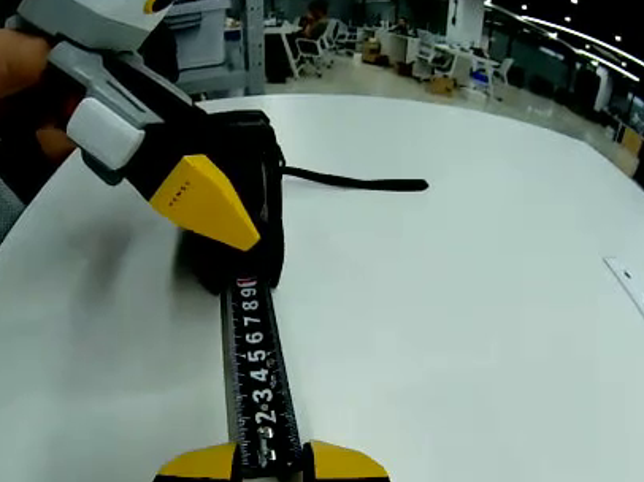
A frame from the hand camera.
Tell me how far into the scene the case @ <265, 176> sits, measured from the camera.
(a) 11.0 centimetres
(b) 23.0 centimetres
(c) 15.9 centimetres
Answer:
(c) 15.9 centimetres
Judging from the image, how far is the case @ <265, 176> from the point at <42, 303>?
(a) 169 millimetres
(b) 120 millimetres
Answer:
(a) 169 millimetres
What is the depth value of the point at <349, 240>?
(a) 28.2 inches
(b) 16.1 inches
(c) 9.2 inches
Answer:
(c) 9.2 inches
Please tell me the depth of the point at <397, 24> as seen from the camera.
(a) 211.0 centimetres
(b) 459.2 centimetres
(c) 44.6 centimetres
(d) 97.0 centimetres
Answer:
(b) 459.2 centimetres
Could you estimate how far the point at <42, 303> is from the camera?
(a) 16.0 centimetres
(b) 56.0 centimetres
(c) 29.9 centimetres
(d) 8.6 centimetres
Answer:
(a) 16.0 centimetres
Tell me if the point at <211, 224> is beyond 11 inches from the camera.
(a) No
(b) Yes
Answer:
(a) No
